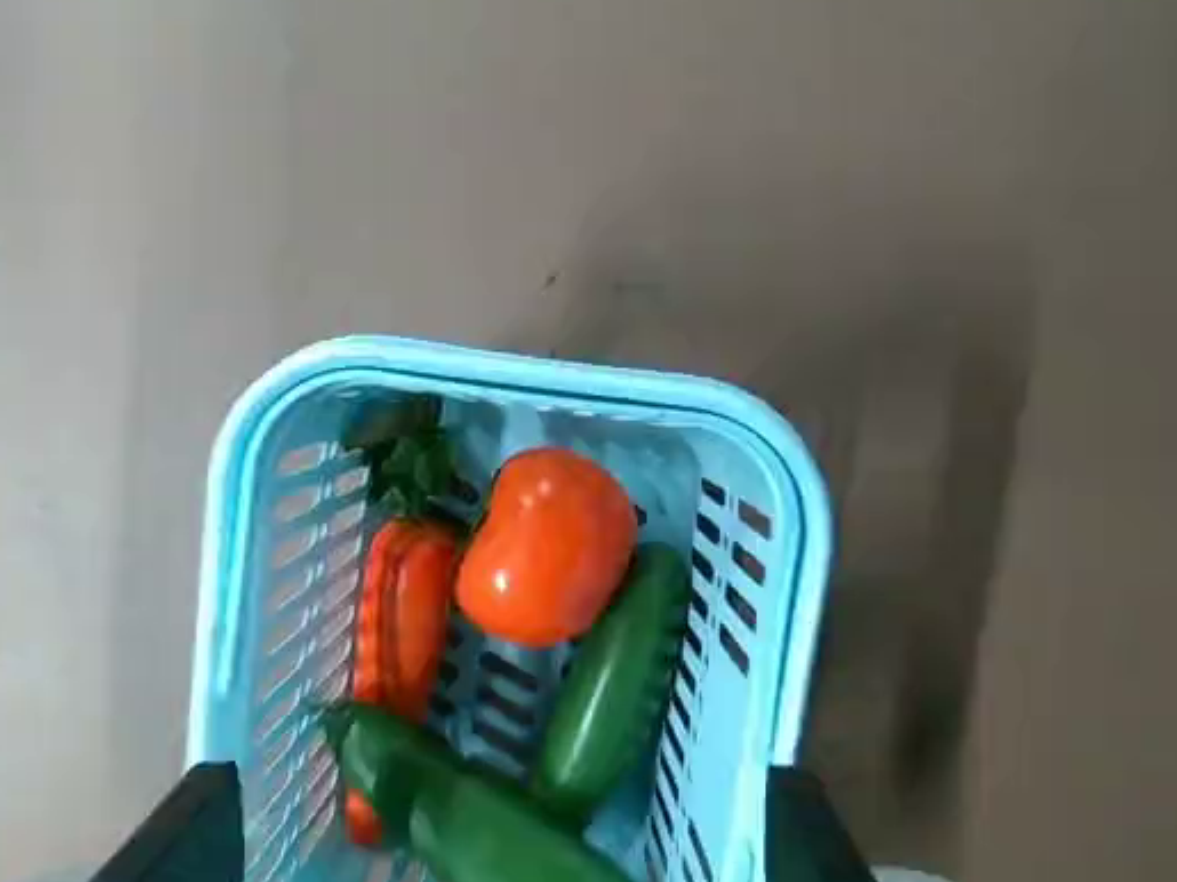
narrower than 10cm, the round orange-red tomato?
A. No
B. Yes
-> B. Yes
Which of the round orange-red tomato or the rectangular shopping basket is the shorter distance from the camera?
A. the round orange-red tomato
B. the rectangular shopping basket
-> B. the rectangular shopping basket
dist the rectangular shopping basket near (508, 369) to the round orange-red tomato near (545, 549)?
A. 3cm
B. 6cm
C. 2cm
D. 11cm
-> D. 11cm
